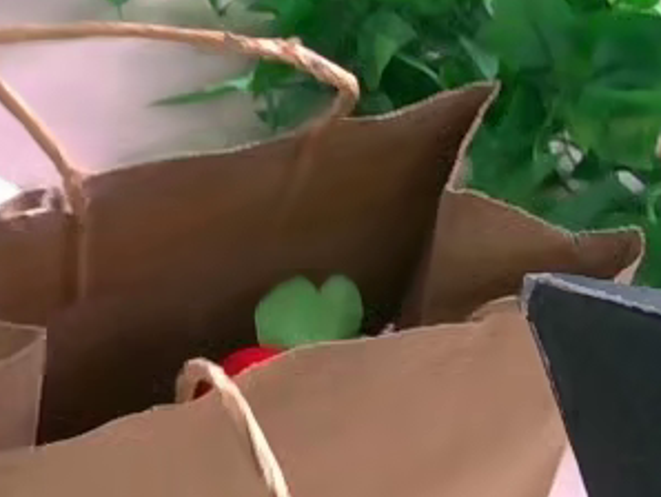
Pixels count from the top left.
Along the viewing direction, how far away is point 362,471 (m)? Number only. 0.258
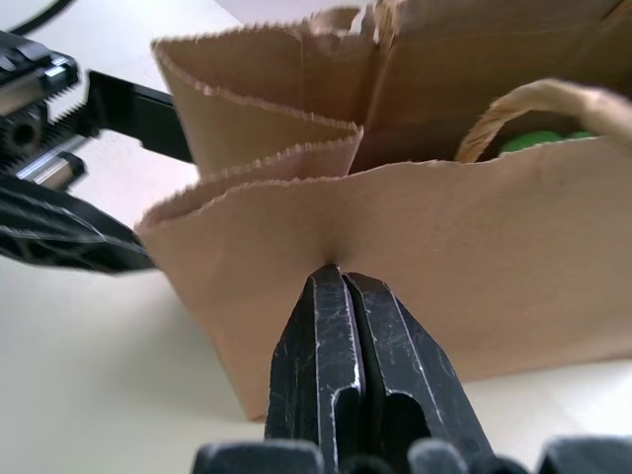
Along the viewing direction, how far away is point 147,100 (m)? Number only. 0.155
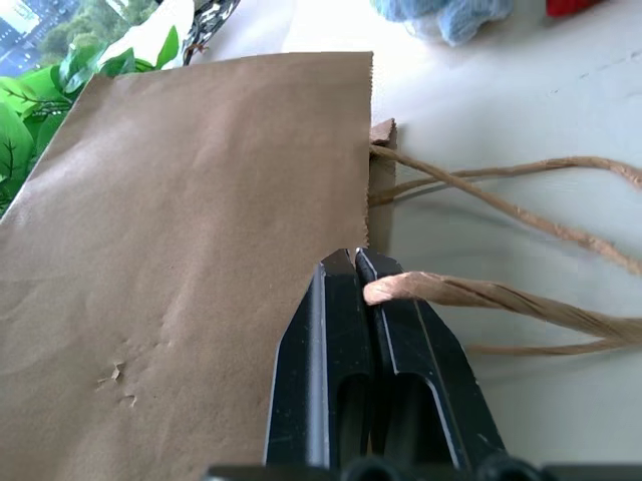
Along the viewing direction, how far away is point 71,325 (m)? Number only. 0.122
